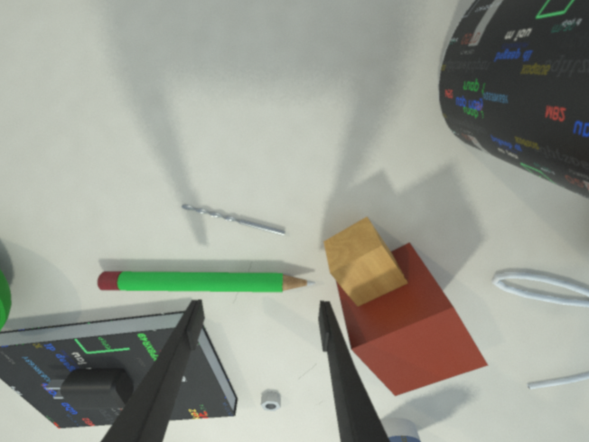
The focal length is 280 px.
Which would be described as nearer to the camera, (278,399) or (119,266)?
(119,266)

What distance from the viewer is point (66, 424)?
0.806 ft

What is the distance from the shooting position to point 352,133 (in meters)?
0.14

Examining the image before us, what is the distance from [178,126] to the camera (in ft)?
0.44

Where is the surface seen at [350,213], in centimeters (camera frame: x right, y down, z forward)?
(3.2, -0.4, 16.1)

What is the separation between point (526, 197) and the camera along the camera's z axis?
0.16 meters

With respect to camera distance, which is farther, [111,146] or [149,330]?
[149,330]

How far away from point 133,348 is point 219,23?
210mm

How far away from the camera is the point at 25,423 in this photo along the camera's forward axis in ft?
0.90

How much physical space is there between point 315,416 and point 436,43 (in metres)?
0.31

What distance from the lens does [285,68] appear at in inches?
4.88

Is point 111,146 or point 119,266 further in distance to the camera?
point 119,266

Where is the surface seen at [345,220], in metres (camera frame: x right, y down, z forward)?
(0.029, -0.001, 0.163)

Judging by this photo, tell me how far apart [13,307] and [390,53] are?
292 mm

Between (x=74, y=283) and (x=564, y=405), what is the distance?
427 millimetres

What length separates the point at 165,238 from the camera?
0.544 feet

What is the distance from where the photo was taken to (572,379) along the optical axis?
0.785ft
